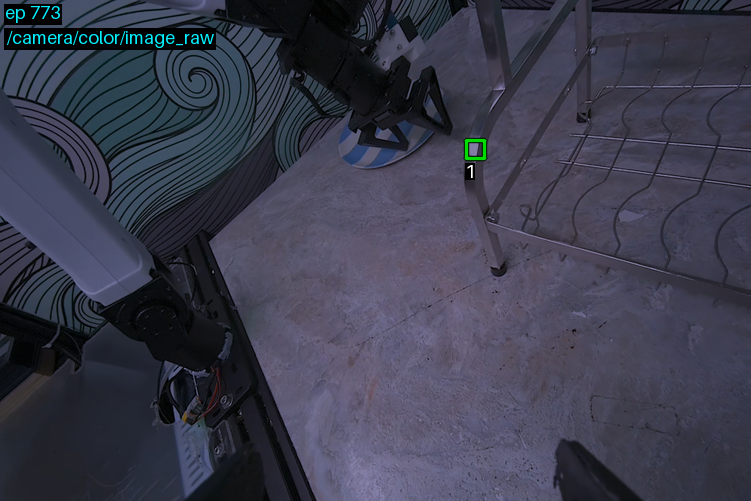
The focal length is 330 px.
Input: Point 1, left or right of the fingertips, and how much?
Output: 0.056 m right.
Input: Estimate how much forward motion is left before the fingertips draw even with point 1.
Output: 0.208 m.
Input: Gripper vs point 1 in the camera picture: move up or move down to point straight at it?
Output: Up.
